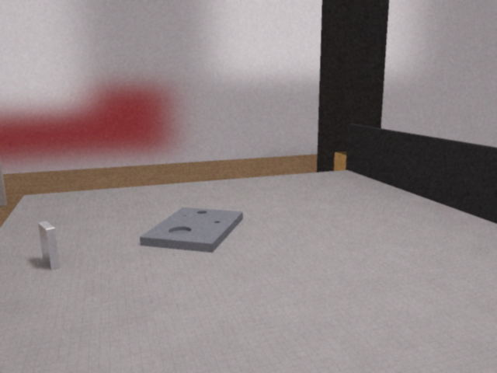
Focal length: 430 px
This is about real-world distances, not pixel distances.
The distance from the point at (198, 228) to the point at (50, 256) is 11.4 inches.
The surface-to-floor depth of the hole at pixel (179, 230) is 0.3 inches.
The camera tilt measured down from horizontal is 14°.
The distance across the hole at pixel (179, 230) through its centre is 1.9 inches.
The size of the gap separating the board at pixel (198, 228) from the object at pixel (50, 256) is 6.2 inches.
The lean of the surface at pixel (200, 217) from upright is 88°.
